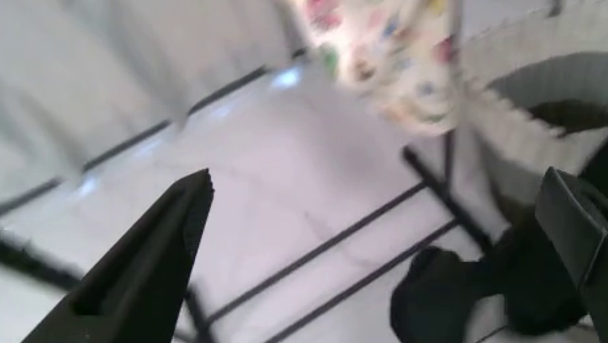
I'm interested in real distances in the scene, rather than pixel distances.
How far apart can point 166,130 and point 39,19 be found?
0.485m

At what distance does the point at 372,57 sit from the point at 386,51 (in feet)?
0.087

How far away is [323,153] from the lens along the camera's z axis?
1.342 metres

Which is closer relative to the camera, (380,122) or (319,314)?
(319,314)

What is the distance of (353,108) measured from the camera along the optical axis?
1.410 m

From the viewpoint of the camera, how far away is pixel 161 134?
60.21 inches

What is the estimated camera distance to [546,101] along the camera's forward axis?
3.315 ft

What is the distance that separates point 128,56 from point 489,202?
43.36 inches

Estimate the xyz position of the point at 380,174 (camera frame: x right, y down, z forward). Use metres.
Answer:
(0.225, 0.011, 1.250)

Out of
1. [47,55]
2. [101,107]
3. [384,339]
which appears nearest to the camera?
[384,339]

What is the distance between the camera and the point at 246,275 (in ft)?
3.883

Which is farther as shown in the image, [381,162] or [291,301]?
[381,162]

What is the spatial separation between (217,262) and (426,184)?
62.8 cm

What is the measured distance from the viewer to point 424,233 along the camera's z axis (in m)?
1.124

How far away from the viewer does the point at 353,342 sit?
3.327 feet

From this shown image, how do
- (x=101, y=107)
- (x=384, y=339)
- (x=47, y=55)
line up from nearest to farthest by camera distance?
(x=384, y=339)
(x=47, y=55)
(x=101, y=107)

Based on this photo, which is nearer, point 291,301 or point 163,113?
point 291,301

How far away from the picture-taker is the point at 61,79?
1.300 m

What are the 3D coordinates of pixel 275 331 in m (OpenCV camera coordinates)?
(-0.070, 0.403, 1.073)

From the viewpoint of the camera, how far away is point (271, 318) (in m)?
1.094

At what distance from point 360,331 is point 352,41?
735mm

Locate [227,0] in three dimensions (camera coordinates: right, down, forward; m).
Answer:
(-0.224, -0.510, 1.344)

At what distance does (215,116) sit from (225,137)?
0.347 feet
